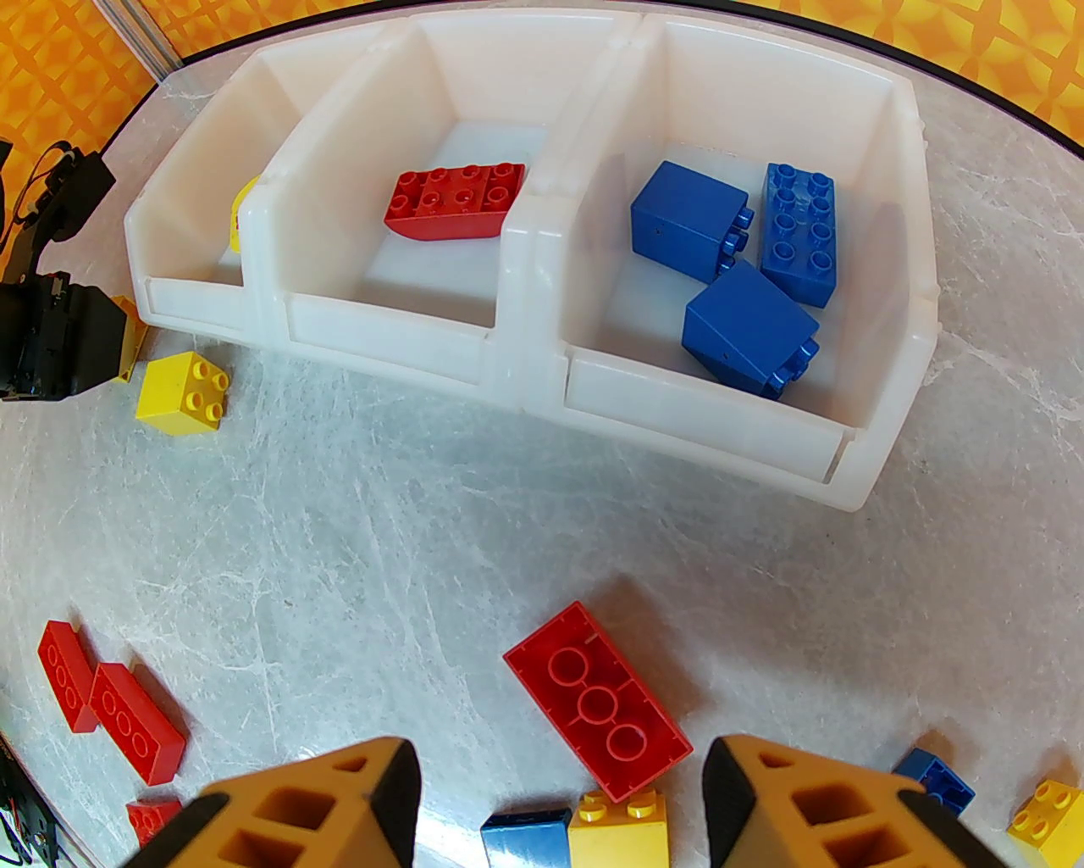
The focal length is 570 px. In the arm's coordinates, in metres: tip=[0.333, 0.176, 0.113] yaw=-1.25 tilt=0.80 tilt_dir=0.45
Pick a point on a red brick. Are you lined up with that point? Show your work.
Red brick: pixel (599, 701)
Going straight down, the gripper lands at: (589, 699)
Offset right in the image ≈ 0.003 m
Offset up in the image ≈ -0.001 m
Image right, in the arm's axes = (cos(yaw), sin(yaw)) = (cos(-1.25), sin(-1.25)) = (0.315, -0.949)
Image up, in the arm's axes = (-sin(yaw), cos(yaw)) = (0.949, 0.315)
Move = offset right · image right + offset up · image up = 0.003 · (0.315, -0.949) + (-0.001) · (0.949, 0.315) = (0.000, -0.003) m
Target = tip + move = (0.333, 0.176) + (0.000, -0.003) = (0.333, 0.173) m
Length of the move = √(0.000² + (-0.003)²) = 0.003 m
Lined up (within 0.02 m)? 0.003 < 0.02, so yes
